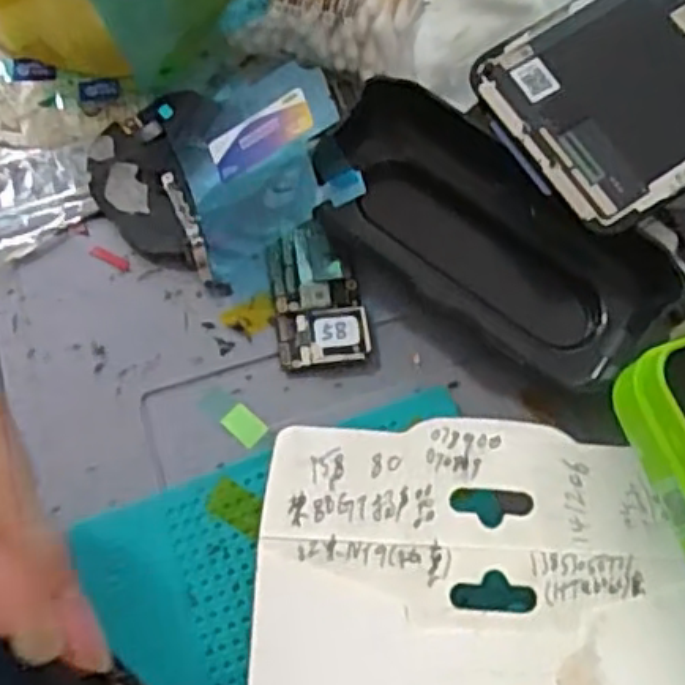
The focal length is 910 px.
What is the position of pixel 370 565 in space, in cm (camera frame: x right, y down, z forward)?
(0.7, 5.5, 23.5)

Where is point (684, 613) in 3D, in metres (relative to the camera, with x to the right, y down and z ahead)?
(0.087, 0.068, 0.242)

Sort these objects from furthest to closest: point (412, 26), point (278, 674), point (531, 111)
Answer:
point (412, 26)
point (531, 111)
point (278, 674)

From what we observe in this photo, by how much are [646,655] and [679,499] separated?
0.044 m

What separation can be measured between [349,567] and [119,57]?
181 mm

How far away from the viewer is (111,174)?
0.931 ft

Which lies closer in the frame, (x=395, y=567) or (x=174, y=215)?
(x=395, y=567)

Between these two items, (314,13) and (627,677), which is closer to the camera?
(627,677)

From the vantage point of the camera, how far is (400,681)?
0.748 feet

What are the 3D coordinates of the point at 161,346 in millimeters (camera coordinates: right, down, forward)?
(-53, 1, 269)

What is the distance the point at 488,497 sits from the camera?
24.3cm

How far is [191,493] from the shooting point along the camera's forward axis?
0.251 meters

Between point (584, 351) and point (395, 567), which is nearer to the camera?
point (395, 567)

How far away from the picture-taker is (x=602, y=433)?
0.251 m

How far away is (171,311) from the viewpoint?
0.898 feet

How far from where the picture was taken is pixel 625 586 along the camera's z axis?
0.242 metres

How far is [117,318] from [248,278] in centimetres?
4.1

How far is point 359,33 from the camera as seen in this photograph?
0.293 m

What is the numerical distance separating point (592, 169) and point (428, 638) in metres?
0.135

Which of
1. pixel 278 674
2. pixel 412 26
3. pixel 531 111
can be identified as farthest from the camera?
pixel 412 26

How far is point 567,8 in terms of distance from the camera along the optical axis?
273 mm

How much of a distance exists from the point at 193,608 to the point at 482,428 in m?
0.088

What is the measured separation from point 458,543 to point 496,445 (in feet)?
0.090
